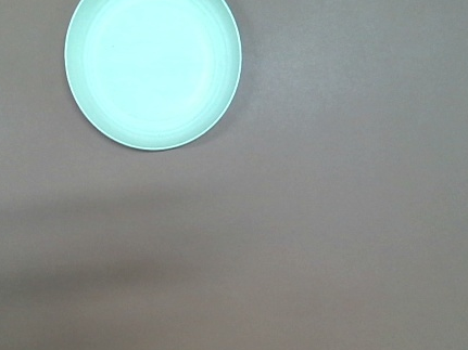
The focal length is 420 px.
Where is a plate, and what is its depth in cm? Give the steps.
Pixel: (153, 43)
Edge pixels: (65, 62), (241, 62)
Size in the image = 241 - 65 = 176 px
True size ~ 22.5 cm
Depth = focal length * true size / size in the image = 420 * 22.5 / 176 = 53.7 cm
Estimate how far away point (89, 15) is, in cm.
52.6
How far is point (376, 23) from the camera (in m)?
0.53
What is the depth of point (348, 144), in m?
0.57
